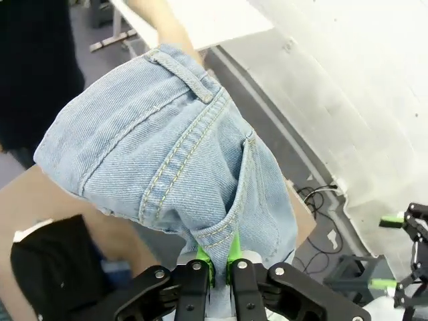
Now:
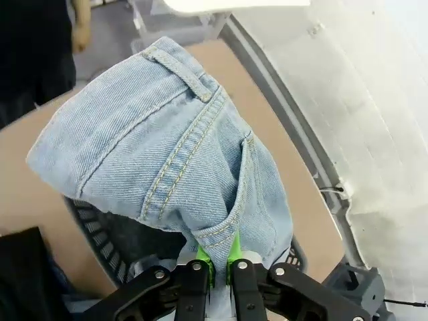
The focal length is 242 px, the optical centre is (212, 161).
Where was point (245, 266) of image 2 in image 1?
on the gripper
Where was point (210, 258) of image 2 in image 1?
moved
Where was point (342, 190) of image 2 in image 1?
[336, 187]
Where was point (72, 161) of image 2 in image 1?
moved
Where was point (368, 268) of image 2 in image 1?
[374, 257]
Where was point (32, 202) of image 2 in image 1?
[75, 198]
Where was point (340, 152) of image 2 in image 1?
[328, 152]
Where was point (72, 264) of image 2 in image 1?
[105, 237]
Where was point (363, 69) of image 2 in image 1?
[335, 74]
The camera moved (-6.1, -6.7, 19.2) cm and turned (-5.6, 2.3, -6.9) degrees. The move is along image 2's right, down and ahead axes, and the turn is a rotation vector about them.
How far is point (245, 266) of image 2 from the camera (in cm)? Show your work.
Match in image 1: it moves with the camera, so can't triangulate
Estimated depth ≈ 10.0 cm
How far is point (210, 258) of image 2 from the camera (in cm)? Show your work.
Match in image 1: it moved, so can't triangulate
Estimated depth ≈ 11.2 cm
